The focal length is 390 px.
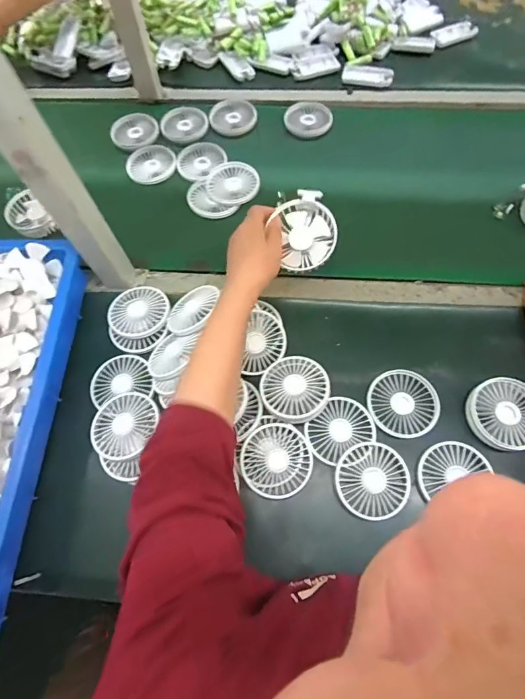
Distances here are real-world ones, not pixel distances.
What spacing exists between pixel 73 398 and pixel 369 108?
717mm

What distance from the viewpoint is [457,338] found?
1.760 feet

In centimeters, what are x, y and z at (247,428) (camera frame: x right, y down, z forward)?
(-1.9, 10.1, 50.1)

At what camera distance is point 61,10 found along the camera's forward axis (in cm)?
83.1

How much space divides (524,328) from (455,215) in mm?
226

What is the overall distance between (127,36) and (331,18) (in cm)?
42.6

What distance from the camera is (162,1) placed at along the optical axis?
808 mm

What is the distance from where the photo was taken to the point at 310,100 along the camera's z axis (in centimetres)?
75.8

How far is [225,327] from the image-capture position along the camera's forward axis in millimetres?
417

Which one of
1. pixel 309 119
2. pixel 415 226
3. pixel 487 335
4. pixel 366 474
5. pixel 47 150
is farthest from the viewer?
pixel 309 119

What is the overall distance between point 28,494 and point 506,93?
39.76 inches

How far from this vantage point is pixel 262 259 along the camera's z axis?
0.455m

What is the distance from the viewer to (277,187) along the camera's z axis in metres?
0.790

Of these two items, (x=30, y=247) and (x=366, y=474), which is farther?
(x=30, y=247)

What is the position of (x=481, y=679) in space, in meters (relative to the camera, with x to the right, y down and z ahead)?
(0.100, 0.151, 0.179)

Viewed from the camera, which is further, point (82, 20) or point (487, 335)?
point (82, 20)

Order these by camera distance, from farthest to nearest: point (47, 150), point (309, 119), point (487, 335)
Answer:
point (309, 119) > point (487, 335) > point (47, 150)

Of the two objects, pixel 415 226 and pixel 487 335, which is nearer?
pixel 487 335

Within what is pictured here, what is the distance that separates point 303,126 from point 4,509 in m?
0.766

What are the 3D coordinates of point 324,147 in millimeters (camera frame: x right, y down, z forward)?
(120, -389, 752)

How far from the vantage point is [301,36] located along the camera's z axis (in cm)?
79.8

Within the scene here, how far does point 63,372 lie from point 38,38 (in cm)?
78.5

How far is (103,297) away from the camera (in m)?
0.594
